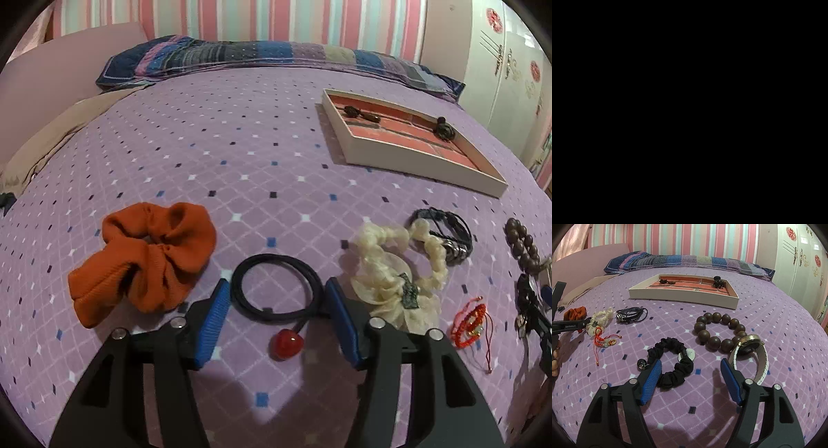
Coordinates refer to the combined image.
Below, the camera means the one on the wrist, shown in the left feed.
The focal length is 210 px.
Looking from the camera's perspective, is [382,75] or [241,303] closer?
[241,303]

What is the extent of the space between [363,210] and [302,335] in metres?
0.118

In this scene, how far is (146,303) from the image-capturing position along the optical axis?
0.083m

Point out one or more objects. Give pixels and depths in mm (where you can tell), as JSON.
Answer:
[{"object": "black hair tie", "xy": [276, 289]}, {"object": "bed", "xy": [241, 137], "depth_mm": 260}]

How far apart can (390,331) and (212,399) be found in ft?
0.302

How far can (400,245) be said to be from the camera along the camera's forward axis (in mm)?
136

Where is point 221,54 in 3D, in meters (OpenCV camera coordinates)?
(-0.267, -0.836, 0.757)

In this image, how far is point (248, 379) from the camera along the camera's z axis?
0.089 meters

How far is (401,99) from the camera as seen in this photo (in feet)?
1.717

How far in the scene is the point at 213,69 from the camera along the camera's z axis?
777mm

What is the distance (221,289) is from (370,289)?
8.1 cm

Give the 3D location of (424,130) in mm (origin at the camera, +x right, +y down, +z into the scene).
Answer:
(328, -213, 351)

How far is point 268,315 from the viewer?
0.111 m

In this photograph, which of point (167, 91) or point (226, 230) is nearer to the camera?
point (226, 230)

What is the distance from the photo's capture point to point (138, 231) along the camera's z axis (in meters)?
0.117

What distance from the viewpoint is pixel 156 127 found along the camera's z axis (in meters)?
0.305

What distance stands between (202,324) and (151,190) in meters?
0.165

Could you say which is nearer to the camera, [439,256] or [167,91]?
[439,256]
